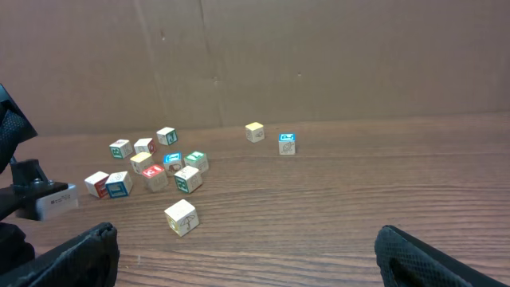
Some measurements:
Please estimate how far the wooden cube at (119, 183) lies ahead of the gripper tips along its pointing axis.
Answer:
about 28.1 cm
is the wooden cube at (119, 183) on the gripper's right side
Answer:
no
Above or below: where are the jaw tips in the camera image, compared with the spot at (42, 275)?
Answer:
above
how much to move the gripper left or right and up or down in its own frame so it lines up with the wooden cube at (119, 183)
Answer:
21.9 cm left, 16.4 cm down
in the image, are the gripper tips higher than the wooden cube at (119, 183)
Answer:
no
